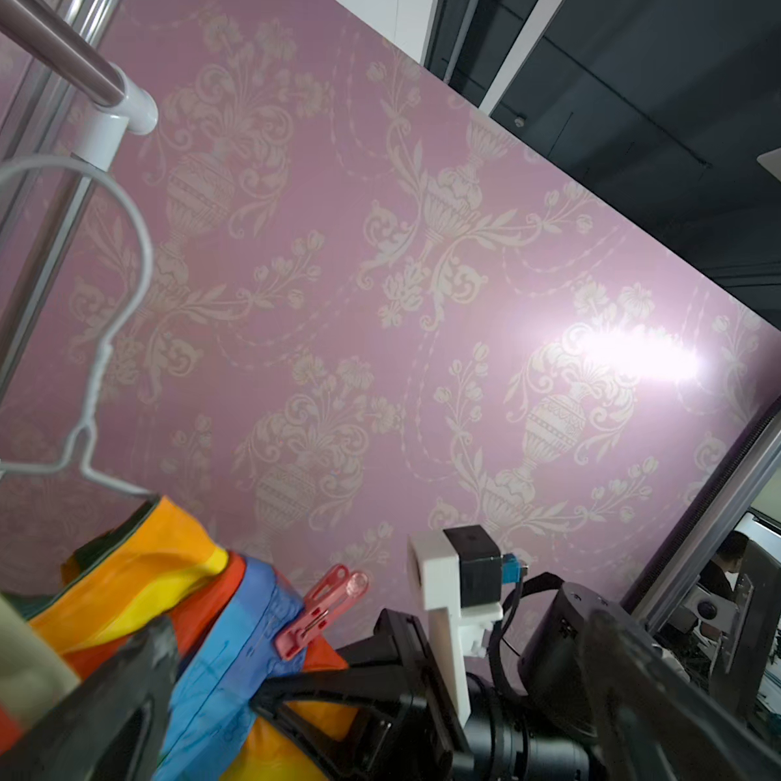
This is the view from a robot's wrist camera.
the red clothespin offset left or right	left by 0.9 inches
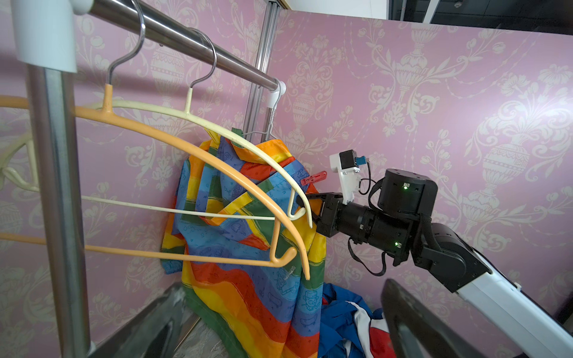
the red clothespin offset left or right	right by 1.7 inches
